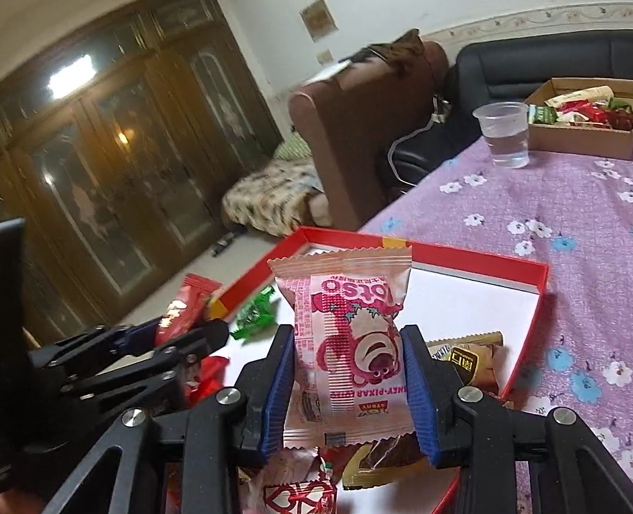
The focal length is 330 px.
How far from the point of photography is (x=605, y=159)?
0.275 meters

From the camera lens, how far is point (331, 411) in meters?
0.105

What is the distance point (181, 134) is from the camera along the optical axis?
2.754 meters

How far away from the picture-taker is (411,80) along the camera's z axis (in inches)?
53.45

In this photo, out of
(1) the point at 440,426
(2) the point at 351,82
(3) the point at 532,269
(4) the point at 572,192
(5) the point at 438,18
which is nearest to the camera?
(1) the point at 440,426

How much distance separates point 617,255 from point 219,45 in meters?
3.553

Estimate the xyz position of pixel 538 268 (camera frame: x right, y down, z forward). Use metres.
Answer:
(0.152, 0.008, 0.188)

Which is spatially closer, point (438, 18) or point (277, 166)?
point (438, 18)

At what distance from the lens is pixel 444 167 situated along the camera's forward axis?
1.359 ft

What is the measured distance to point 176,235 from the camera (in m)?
2.924

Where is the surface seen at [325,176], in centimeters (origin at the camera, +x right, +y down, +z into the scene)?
(3.6, -35.8, 143.0)

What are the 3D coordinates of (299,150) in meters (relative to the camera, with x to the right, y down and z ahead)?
(-0.146, -0.842, 2.516)

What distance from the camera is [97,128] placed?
2.272 m

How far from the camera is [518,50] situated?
1.052 m

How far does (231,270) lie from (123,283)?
1202 mm

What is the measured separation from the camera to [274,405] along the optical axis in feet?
0.268

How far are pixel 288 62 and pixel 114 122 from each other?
168.0 centimetres

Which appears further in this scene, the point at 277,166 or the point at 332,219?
the point at 277,166

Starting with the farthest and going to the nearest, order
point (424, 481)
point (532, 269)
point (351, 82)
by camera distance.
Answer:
point (351, 82), point (532, 269), point (424, 481)

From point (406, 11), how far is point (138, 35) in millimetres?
2435

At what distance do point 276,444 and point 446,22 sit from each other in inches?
80.33

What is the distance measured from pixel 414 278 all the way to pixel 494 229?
0.097 meters

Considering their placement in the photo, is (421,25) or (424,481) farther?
(421,25)
